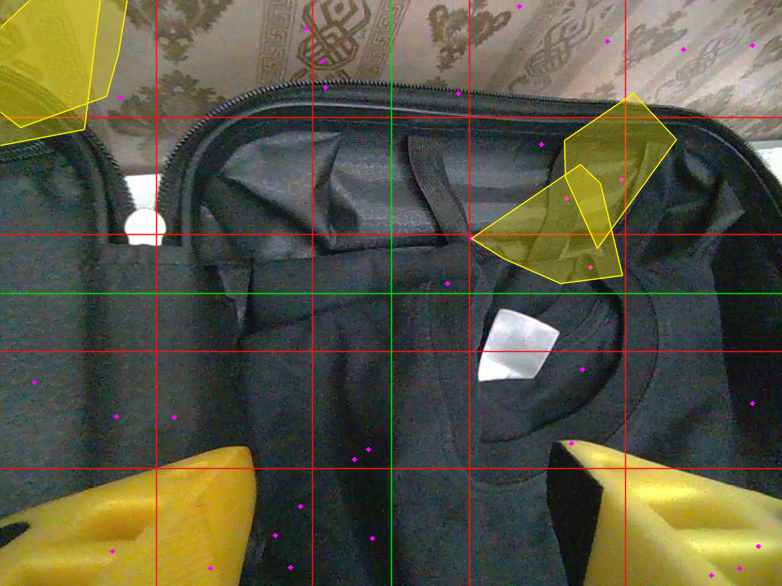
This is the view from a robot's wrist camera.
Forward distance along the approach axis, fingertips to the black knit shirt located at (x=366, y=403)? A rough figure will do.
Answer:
9cm
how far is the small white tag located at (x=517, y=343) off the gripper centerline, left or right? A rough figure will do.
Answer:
Right 6cm
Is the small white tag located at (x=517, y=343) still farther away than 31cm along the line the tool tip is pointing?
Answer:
No
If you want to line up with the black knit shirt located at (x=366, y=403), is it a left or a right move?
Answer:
Left
